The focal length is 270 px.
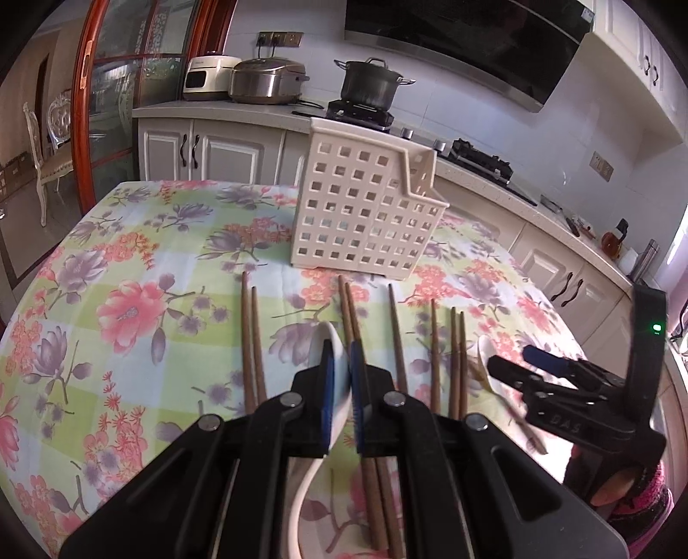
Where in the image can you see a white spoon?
[333, 344]

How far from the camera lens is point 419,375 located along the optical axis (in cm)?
21.6

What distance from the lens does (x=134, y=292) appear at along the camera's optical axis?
19.7 centimetres

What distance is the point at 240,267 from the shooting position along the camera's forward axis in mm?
262

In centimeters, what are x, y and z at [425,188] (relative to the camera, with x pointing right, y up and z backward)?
(9.6, 11.1, -28.5)

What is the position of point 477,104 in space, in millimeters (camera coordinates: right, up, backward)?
(606, 801, -876)

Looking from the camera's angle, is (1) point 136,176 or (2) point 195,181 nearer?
(2) point 195,181

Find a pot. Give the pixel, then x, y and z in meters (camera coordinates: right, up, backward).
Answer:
[371,81], at (0.095, 0.661, -0.684)

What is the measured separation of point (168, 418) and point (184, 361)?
0.158 ft

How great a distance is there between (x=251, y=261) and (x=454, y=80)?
1200 millimetres

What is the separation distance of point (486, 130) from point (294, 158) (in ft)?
2.930

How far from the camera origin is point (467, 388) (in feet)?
0.695

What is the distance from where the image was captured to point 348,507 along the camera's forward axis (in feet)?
0.401

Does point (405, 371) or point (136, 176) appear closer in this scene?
point (405, 371)

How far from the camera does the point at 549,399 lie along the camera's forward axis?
11.7 centimetres

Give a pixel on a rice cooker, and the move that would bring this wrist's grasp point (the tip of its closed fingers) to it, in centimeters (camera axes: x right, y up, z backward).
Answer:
(267, 79), offset (-28.4, 79.9, -62.0)

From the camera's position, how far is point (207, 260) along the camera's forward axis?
25.7 cm

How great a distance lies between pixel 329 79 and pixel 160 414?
135.7 centimetres

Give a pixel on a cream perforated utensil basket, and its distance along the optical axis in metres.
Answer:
[366,211], 0.247 metres

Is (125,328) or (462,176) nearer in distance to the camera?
(125,328)

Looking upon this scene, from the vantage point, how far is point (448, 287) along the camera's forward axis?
13.10 inches
